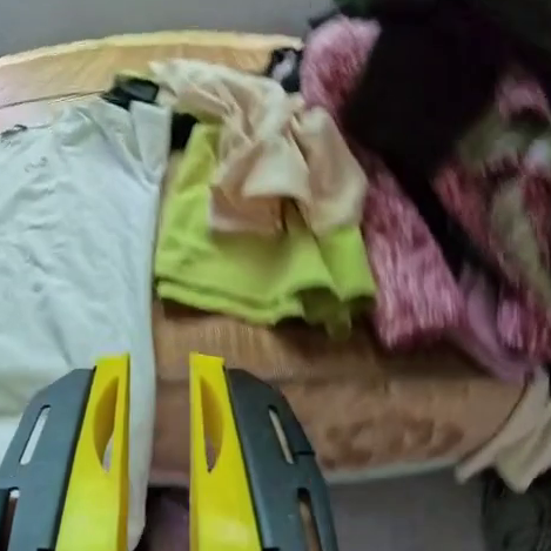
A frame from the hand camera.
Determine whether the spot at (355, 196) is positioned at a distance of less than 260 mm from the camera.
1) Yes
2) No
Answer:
2) No
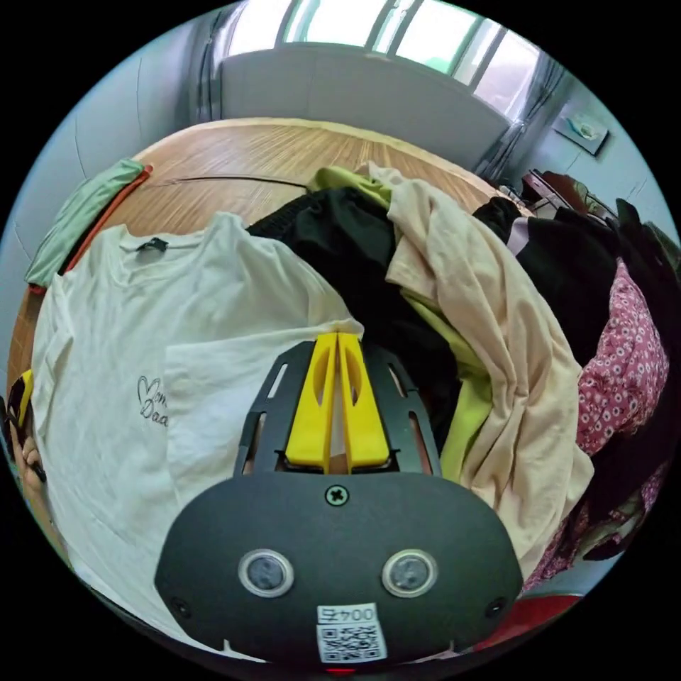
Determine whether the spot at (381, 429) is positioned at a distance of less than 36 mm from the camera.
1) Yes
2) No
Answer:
2) No
